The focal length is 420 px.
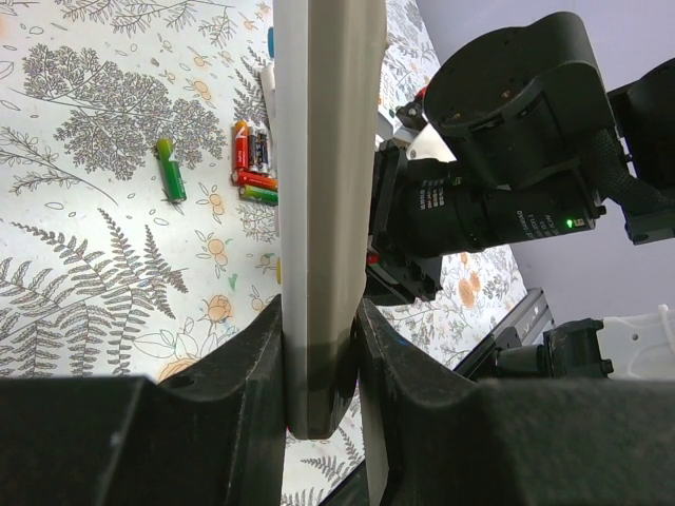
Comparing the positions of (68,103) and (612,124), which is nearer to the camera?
(612,124)

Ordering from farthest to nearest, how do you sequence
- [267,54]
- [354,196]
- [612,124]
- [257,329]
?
[267,54], [612,124], [257,329], [354,196]

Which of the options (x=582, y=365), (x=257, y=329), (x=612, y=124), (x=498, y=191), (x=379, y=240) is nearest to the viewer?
(x=257, y=329)

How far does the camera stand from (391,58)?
1.959ft

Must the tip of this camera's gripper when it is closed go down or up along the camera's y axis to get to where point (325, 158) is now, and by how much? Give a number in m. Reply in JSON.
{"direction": "up", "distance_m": 0.037}

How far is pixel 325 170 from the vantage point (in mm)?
82

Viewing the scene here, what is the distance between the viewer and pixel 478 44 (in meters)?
0.189

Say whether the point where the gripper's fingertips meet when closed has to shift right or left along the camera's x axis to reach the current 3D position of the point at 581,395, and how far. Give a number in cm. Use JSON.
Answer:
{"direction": "right", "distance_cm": 2.2}

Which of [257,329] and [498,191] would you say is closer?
[257,329]

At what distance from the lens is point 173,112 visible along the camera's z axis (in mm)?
298

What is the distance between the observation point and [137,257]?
249 millimetres

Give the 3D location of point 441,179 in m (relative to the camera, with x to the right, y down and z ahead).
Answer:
(0.071, -0.049, 0.262)

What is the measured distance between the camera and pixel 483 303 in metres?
0.581

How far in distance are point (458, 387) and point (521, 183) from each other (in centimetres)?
16.5

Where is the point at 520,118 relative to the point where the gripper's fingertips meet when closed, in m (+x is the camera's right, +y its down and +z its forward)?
(0.083, -0.077, 0.026)

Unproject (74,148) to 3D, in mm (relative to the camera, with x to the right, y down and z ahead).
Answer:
(-150, -64, 240)

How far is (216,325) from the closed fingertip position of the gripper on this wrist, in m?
0.147

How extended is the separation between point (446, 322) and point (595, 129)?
0.338m

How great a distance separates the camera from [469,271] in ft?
1.899

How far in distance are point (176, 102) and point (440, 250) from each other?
217 mm

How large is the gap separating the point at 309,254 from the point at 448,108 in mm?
132

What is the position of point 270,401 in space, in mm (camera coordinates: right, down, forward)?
(-13, 31, 88)

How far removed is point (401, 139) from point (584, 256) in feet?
1.767

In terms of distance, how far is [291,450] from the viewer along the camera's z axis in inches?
11.33

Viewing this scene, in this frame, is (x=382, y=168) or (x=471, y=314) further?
(x=471, y=314)

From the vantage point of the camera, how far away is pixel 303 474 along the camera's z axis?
11.37 inches

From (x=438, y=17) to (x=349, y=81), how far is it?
84.0 cm
